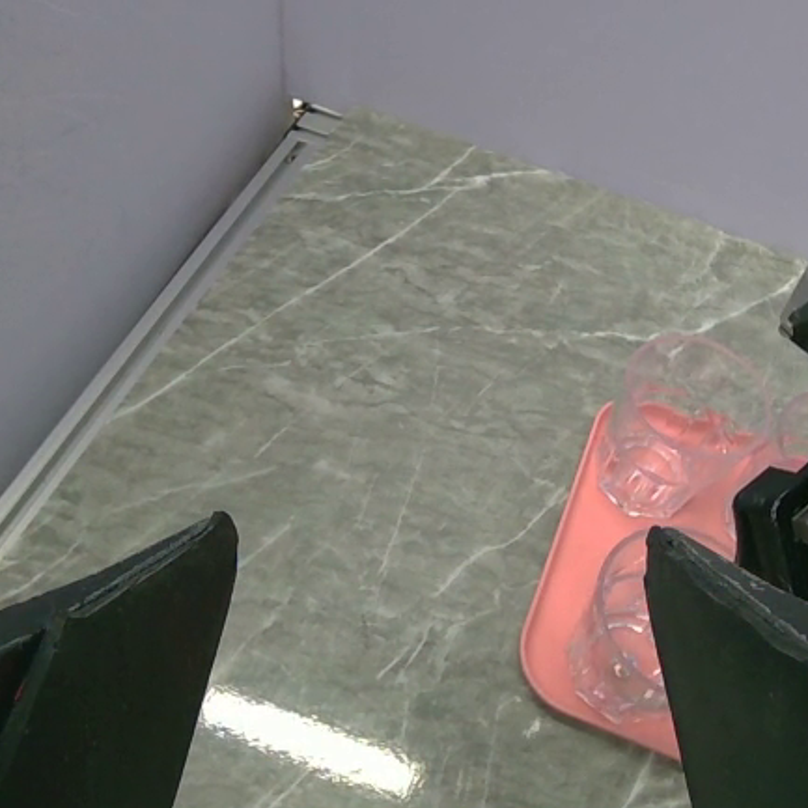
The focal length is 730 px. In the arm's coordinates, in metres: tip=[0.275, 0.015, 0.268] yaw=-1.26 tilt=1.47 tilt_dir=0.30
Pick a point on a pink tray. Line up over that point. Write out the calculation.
Pink tray: at (592, 527)
Going straight down, the gripper lands at: (370, 769)
Error right in the image: about 0.124 m
Error up in the image: about 0.144 m
Image right, in the arm's axes = (cos(yaw), sin(yaw)) = (cos(-1.26), sin(-1.26)) = (0.306, -0.952)
Image up, in the arm's axes = (-sin(yaw), cos(yaw)) = (0.952, 0.306)
Move = error right * image right + error up * image up = 0.124 * (0.306, -0.952) + 0.144 * (0.952, 0.306) = (0.175, -0.074) m
Goal = tip + move = (0.275, 0.015) + (0.175, -0.074) = (0.450, -0.059) m
Length of the move = sqrt(0.175^2 + (-0.074)^2) = 0.190 m
Lined up to begin with (within 0.02 m)? 0.190 >= 0.02, so no
